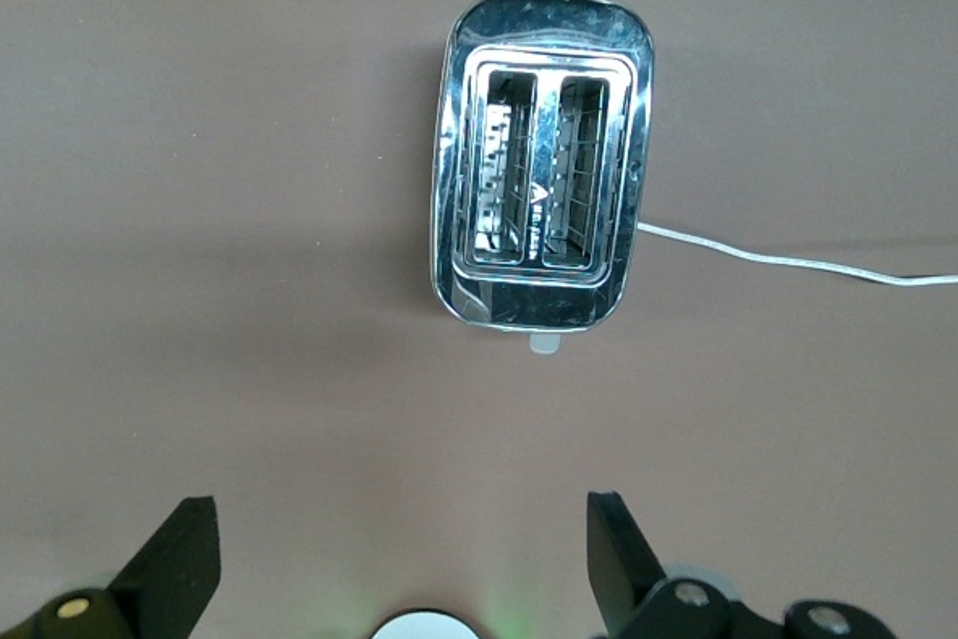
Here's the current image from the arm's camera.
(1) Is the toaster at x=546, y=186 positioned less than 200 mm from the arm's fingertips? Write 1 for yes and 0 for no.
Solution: 0
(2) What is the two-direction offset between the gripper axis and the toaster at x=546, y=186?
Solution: right: 90 mm, then up: 91 mm
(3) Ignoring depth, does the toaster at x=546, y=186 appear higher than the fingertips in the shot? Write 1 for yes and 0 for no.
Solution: 1
